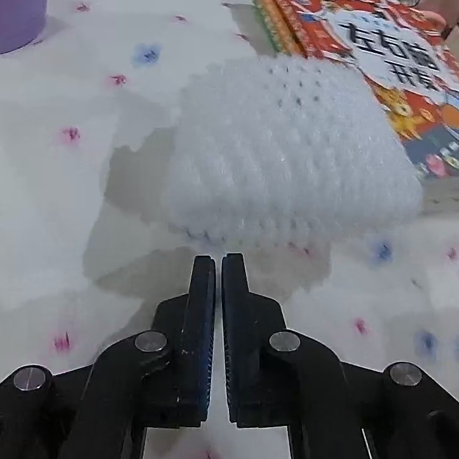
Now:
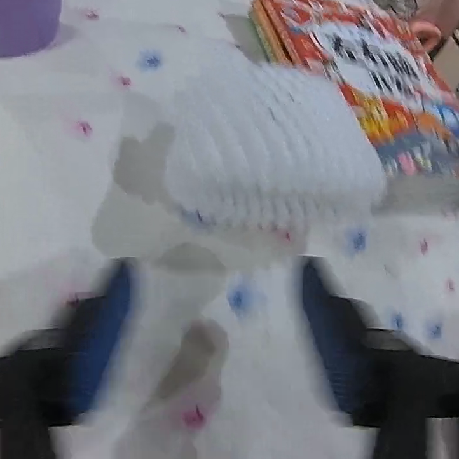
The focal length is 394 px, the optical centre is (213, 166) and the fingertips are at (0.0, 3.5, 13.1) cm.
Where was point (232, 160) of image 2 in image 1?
[243, 171]
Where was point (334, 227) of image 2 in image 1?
[357, 239]
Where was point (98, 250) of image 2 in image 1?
[89, 280]
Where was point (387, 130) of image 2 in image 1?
[412, 127]
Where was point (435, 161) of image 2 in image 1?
out of view
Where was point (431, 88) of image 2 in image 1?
[452, 80]
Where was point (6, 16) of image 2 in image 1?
out of view
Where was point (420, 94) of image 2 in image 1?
[442, 87]
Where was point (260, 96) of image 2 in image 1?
[272, 94]
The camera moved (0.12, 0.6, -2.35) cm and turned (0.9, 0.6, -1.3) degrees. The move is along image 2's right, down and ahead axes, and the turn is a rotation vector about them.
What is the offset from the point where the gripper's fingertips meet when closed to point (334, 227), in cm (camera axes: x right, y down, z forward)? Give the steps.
Match in image 1: (357, 239)
Lens distortion: too large to triangulate
Depth: about 18.6 cm
Right of the camera: about 5.9 cm
Down from the camera: about 3.0 cm
From the fingertips = (right, down, depth) - fingertips = (5.9, 3.0, 18.6) - (0.0, 3.5, 13.1) = (5.9, -0.5, 5.5) cm
Between the fingers? no
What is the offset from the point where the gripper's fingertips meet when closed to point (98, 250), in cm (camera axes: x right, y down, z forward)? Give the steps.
Match in image 1: (89, 280)
Lens distortion: too large to triangulate
Depth: about 14.3 cm
Right of the camera: about -4.4 cm
Down from the camera: about 3.2 cm
From the fingertips = (right, down, depth) - fingertips = (-4.4, 3.2, 14.3) - (0.0, 3.5, 13.1) = (-4.4, -0.3, 1.2) cm
Between the fingers? maybe
